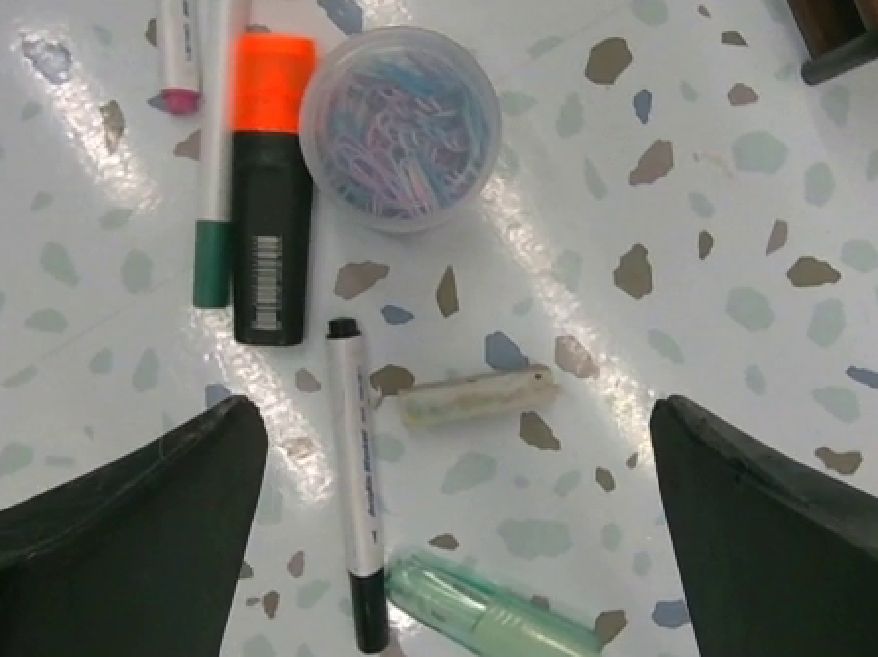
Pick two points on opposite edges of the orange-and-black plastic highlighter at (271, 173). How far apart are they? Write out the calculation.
Actual size ≈ 10.4 cm
Opposite edges: (267, 345), (275, 36)
Size in the image = √((275 - 267)² + (345 - 36)²) = 309 px
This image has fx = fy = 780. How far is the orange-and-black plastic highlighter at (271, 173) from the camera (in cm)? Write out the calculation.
Depth = focal length × actual size / size in the image = 780 × 10.4 / 309 = 26.3 cm
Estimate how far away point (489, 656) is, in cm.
28.2
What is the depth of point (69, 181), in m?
0.27
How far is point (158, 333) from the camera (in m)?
0.28
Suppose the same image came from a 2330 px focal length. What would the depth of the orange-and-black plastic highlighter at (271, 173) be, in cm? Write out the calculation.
Depth = focal length × actual size / size in the image = 2330 × 10.4 / 309 = 78.4 cm
